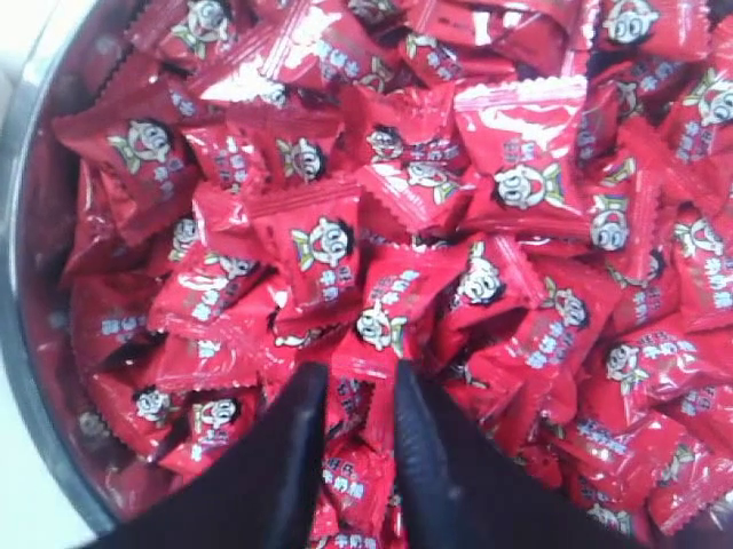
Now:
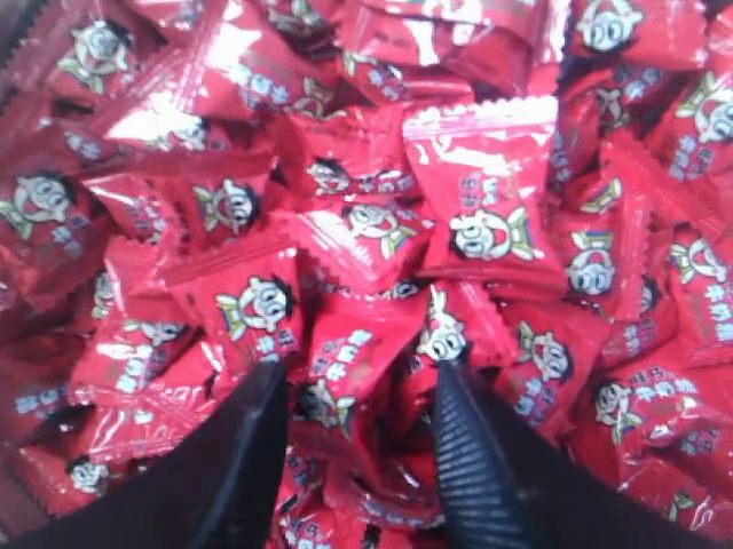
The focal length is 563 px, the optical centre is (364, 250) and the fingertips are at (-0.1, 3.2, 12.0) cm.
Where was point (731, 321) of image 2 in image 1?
[726, 290]
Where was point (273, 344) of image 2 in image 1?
[334, 278]
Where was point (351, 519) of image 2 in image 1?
[383, 462]
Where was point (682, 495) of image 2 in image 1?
[683, 449]
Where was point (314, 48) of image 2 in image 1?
[380, 35]
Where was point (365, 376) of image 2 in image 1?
[415, 302]
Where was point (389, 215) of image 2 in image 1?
[440, 172]
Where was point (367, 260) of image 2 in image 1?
[421, 204]
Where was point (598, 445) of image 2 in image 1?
[609, 397]
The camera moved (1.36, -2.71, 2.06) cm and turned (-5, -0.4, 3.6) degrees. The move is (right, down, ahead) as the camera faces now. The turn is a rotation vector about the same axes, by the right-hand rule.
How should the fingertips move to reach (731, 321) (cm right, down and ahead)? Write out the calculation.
Same point in image 1: (726, 290)
Lens distortion: small
With the camera's turn undone = (726, 290) rotated by (5, 0.4, -3.6) degrees = (732, 218)
Disparity in y = 218 - 321 = -103 px
Pixels from centre = 218 - 250 = -32 px
Depth = (focal length × move down - pixels from centre × move ahead) / disparity = (563 × (-2.71) - (-32) × 2.06) / (-103) = (-1525.73 - (-65.92)) / (-103) = -1459.81 / (-103) = 14.2 cm
Right of the camera ≈ 9.1 cm
Down from the camera ≈ 1.8 cm
Offset = (right, down, depth) - fingertips = (9.1, 1.8, 14.2) - (-0.1, 3.2, 12.0) = (9.2, -1.4, 2.2) cm
Would the fingertips close on that exact spot? no
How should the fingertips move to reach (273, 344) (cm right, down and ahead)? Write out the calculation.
Same point in image 1: (334, 278)
Lens distortion: small
With the camera's turn undone = (334, 278) rotated by (5, 0.4, -3.6) degrees = (338, 231)
Disparity in y = 231 - 344 = -113 px
Pixels from centre = 231 - 250 = -19 px
Depth = (focal length × move down - pixels from centre × move ahead) / disparity = (563 × (-2.71) - (-19) × 2.06) / (-113) = (-1525.73 - (-39.14)) / (-113) = -1486.59 / (-113) = 13.2 cm
Right of the camera = (x - centre x) × depth / focal length = (273 - 364) × 13.2 / 563 = -2.1 cm
Down from the camera = (y - centre y) × depth / focal length = (344 - 250) × 13.2 / 563 = 2.2 cm
Offset = (right, down, depth) - fingertips = (-2.1, 2.2, 13.2) - (-0.1, 3.2, 12.0) = (-2.0, -1.0, 1.2) cm
Would the fingertips close on that exact spot? maybe
